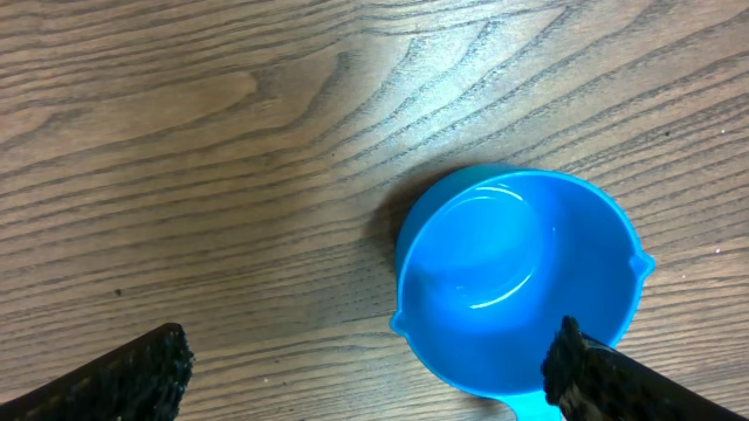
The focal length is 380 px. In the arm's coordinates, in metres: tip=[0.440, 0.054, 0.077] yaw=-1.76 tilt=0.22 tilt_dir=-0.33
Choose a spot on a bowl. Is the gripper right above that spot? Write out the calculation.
Bowl: at (521, 256)
Spot straight below the gripper: (368, 240)
Error right in the image ≈ 0.073 m
Error up in the image ≈ -0.007 m
Image right, in the arm's axes = (cos(yaw), sin(yaw)) = (cos(-1.76), sin(-1.76)) = (-0.188, -0.982)
Image up, in the arm's axes = (-sin(yaw), cos(yaw)) = (0.982, -0.188)
Move = error right * image right + error up * image up = 0.073 * (-0.188, -0.982) + (-0.007) * (0.982, -0.188) = (-0.021, -0.070) m
New position = tip + move = (0.440, 0.054) + (-0.021, -0.070) = (0.419, -0.016) m
Distance to move = sqrt((-0.021)^2 + (-0.070)^2) = 0.073 m
Lined up (within 0.02 m)? 0.073 >= 0.02, so no
